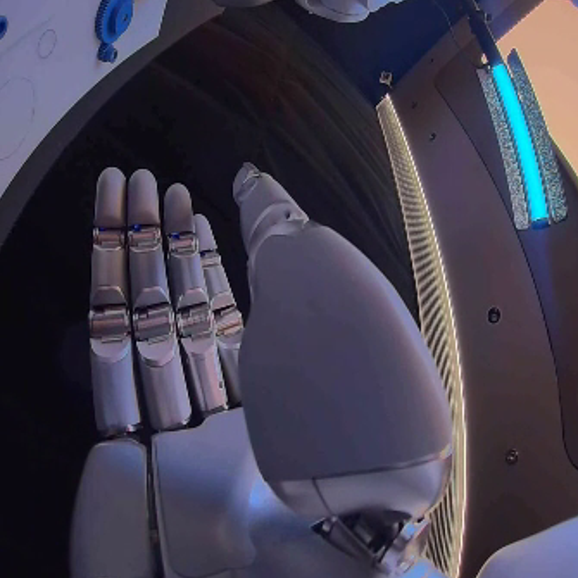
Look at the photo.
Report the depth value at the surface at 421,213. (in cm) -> 165.8 cm
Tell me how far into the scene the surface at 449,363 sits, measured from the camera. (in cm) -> 114.6 cm
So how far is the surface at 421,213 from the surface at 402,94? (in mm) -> 1715 mm
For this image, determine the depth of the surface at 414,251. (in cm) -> 159.9 cm
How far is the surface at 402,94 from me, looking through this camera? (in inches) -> 93.8 in
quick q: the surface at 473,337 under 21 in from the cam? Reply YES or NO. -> NO
